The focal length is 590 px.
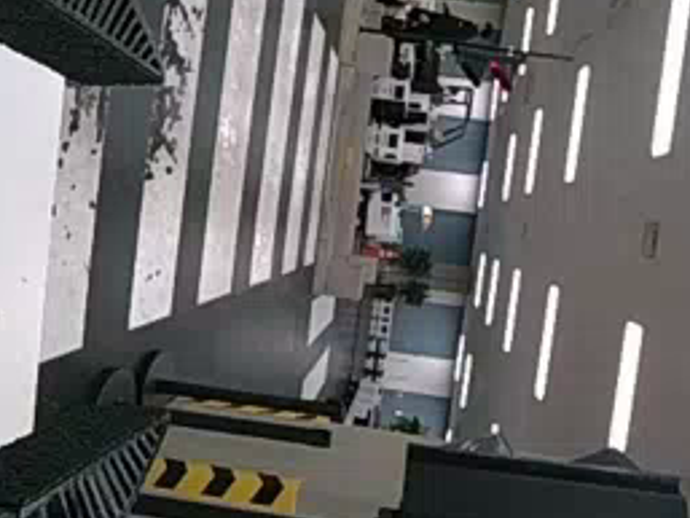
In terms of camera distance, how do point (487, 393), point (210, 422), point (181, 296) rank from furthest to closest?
point (487, 393), point (181, 296), point (210, 422)

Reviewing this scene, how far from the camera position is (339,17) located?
593.1cm

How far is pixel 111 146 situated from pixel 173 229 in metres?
0.68

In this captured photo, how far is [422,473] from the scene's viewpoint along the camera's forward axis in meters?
1.51

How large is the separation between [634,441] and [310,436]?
255.3 centimetres

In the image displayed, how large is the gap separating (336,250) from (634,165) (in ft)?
12.11

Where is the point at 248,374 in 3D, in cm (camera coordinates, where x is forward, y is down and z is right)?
(438.9, 85.2, -70.8)

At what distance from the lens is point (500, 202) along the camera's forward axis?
35.391 ft

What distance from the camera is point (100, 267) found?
2150 millimetres

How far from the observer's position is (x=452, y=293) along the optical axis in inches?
549.14

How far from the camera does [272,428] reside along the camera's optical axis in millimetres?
2239

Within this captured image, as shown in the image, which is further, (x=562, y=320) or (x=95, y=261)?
(x=562, y=320)

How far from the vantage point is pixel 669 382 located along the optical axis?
10.902 ft

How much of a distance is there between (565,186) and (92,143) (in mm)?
5519

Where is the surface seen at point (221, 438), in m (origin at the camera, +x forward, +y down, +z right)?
(2.607, 0.787, -0.536)

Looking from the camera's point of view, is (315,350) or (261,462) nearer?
(261,462)

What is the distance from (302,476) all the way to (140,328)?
92.0cm

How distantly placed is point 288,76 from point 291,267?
1.75m

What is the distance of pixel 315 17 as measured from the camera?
4.86 metres

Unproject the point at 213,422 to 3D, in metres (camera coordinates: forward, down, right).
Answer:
(2.273, 0.624, -0.498)

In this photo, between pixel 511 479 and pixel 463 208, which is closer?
pixel 511 479

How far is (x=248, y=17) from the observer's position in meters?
3.29

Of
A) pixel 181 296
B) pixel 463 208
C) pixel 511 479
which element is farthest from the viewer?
pixel 463 208
